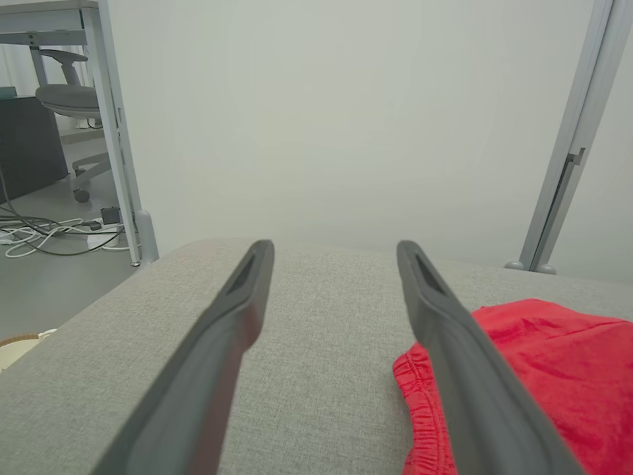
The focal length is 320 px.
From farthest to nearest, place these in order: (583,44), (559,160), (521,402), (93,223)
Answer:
(93,223) → (559,160) → (583,44) → (521,402)

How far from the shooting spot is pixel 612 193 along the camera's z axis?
577mm

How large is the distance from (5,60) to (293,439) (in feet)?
8.177

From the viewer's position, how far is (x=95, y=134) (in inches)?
99.46

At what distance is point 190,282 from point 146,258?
0.658 metres

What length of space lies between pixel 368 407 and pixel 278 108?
0.619 metres

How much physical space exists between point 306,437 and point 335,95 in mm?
604

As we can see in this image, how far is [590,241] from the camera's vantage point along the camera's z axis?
62.5 cm

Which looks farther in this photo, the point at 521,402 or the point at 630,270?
the point at 630,270

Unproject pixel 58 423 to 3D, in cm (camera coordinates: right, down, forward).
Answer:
(-17.9, 12.9, 23.4)

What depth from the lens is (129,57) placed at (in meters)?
0.733

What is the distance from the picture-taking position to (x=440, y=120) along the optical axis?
613mm

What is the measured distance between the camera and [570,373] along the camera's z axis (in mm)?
194

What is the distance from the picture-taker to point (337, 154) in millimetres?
698

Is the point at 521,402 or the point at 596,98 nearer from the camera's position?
the point at 521,402

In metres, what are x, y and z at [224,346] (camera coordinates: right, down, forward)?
(-0.020, 0.024, 0.073)

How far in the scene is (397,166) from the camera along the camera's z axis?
672 mm

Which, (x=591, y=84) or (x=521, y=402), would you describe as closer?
(x=521, y=402)

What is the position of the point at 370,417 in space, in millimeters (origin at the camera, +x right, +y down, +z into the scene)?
(39, 127, 227)

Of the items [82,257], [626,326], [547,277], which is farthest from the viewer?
[82,257]

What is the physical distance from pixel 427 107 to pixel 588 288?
41.5cm

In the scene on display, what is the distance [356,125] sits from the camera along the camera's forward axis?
66.1cm

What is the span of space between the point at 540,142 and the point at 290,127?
50.5cm
